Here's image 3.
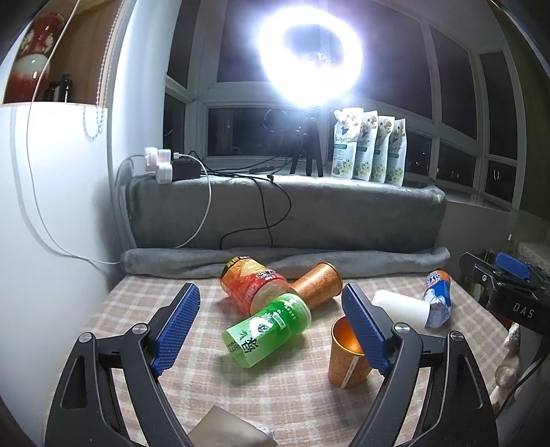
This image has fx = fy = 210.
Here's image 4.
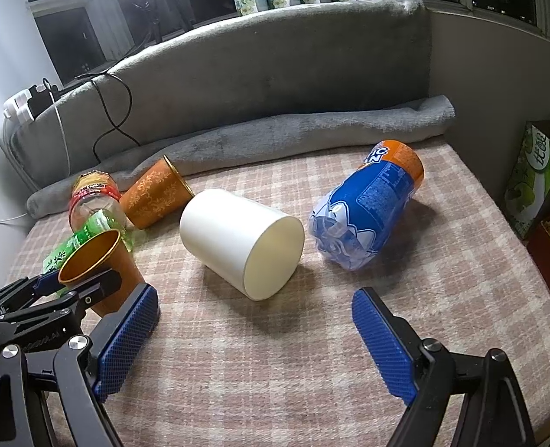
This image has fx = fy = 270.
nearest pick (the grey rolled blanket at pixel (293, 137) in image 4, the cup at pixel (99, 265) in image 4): cup
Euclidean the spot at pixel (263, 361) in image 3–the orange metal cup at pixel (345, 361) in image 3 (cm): 11.9
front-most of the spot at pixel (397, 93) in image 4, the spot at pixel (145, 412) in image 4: spot at pixel (145, 412) in image 4
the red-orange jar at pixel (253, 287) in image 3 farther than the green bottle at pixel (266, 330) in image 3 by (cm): 5.2
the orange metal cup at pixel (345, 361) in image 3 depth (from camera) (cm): 18.2
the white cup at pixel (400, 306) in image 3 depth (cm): 25.5
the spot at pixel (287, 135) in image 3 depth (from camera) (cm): 111.6
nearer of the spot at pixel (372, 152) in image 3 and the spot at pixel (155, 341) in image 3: spot at pixel (155, 341) in image 3
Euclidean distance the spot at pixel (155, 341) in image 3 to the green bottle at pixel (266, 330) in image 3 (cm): 19.9
